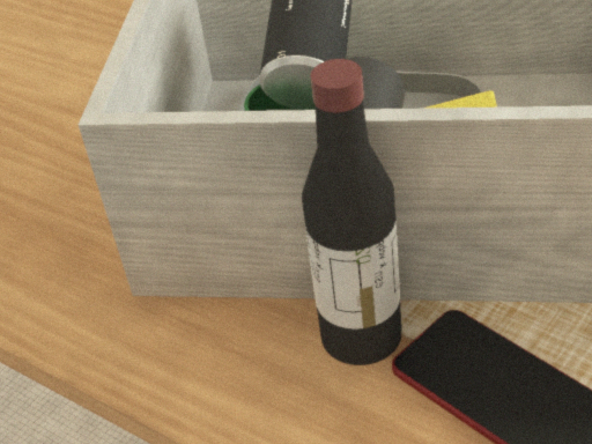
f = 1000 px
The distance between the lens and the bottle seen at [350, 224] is 62.5 cm.
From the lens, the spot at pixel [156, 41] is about 81.3 cm away.
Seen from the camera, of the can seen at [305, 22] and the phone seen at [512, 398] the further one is the can.
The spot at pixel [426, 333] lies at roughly 72.3 cm from the camera.
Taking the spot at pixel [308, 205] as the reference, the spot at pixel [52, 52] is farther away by 44.2 cm.
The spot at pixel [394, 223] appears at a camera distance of 65.5 cm.
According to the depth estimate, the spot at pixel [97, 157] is 69.8 cm from the camera.
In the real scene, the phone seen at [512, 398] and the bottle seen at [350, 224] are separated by 16.8 cm, point to point.
